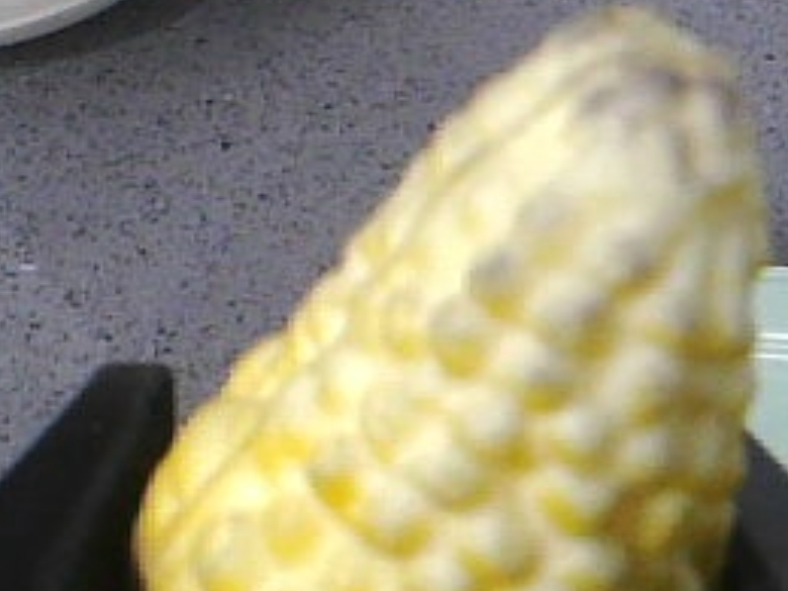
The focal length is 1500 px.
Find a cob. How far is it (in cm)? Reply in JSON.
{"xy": [434, 534], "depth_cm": 7.7}
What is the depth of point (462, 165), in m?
0.084
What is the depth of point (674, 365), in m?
0.077
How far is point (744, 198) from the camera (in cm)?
8.2
